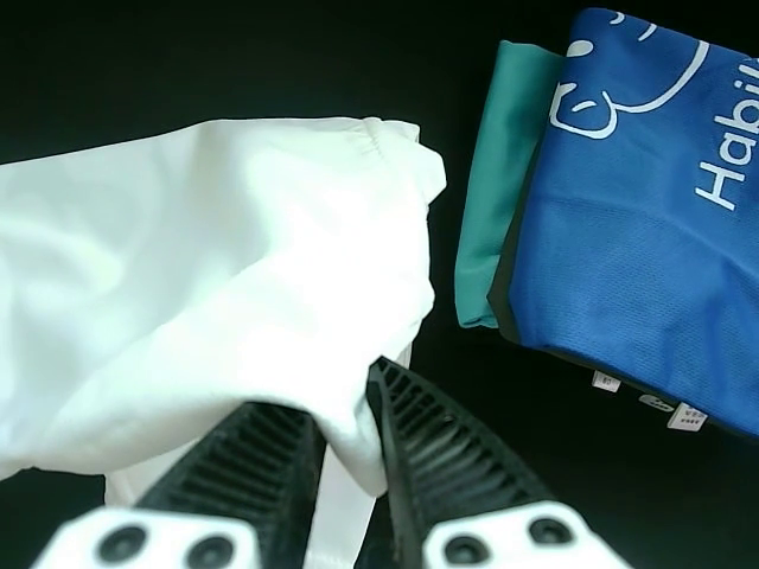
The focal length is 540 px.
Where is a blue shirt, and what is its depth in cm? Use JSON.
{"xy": [639, 203], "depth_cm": 21.0}
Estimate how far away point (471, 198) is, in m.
0.25
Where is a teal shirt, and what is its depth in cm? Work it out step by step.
Location: (493, 178)
Endpoints: (463, 327), (533, 45)
Apparent size = sqrt((533 - 463)^2 + (327 - 45)^2) = 291 px
True size ≈ 14.4 cm
Distance from the camera = focal length * true size / apparent size = 540 * 14.4 / 291 = 26.7 cm
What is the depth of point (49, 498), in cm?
22.7
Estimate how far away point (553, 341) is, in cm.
18.6
